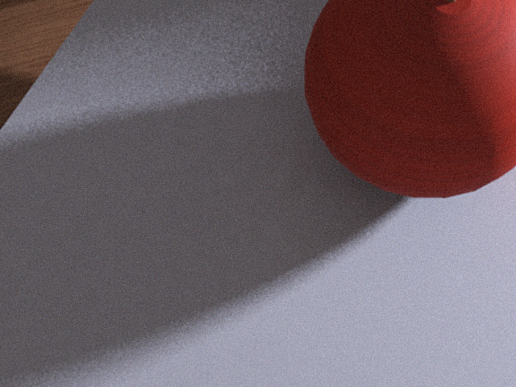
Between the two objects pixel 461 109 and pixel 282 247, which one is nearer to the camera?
pixel 461 109

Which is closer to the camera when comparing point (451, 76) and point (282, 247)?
point (451, 76)

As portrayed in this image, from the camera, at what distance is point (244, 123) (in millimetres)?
262

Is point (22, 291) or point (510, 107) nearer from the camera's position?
point (510, 107)

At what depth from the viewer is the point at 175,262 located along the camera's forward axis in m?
0.241

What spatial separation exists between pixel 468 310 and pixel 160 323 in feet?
0.271

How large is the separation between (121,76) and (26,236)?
2.33 inches

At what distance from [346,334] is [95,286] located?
0.227 ft

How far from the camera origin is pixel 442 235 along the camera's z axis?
0.245 meters

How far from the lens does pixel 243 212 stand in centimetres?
24.8

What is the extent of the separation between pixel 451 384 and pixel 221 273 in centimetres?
6.7

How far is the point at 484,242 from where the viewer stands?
0.244m

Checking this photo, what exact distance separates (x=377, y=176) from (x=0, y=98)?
885 millimetres

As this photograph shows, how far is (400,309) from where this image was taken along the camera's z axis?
0.771 feet

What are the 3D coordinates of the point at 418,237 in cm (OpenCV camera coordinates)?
(4.5, 1.2, 24.5)

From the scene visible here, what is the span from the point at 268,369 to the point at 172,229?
0.048 m

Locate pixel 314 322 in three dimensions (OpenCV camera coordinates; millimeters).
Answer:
(15, 34, 233)

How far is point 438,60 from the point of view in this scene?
0.661 ft

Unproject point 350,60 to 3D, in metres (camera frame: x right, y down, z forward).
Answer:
(0.022, -0.032, 0.210)

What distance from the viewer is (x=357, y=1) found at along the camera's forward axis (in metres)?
0.213

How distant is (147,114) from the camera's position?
0.865ft
